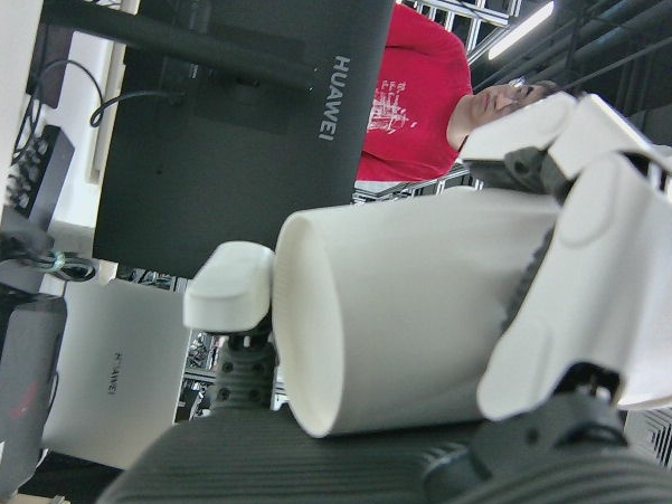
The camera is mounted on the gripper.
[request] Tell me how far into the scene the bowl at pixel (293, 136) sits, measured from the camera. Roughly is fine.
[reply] I can't find the bowl in this picture.
